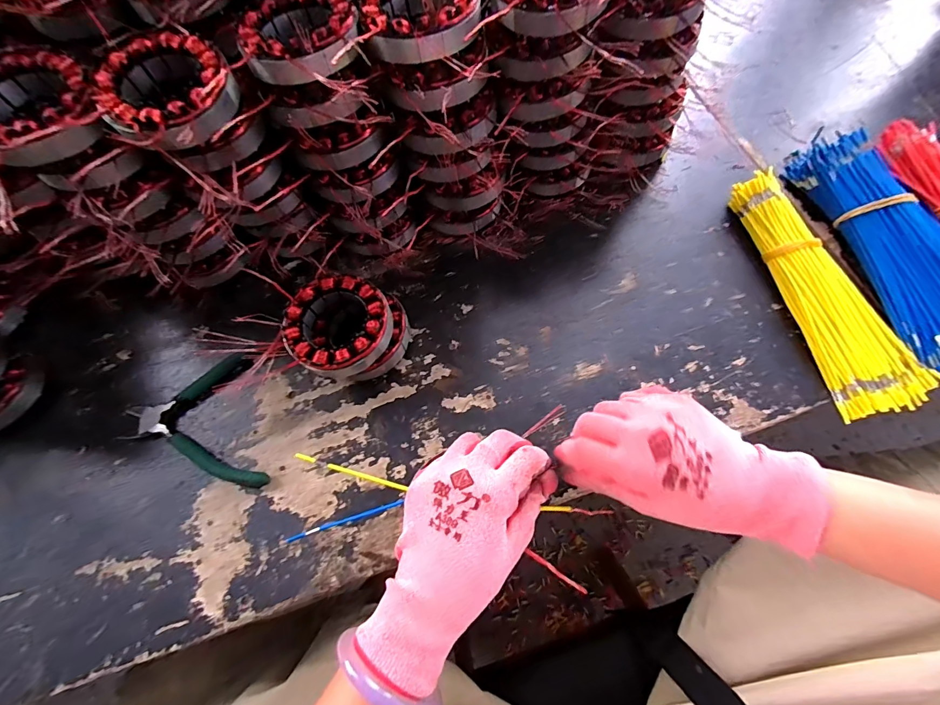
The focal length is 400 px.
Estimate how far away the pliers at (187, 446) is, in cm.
35.0
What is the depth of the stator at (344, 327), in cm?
33.6
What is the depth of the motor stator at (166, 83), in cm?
27.6
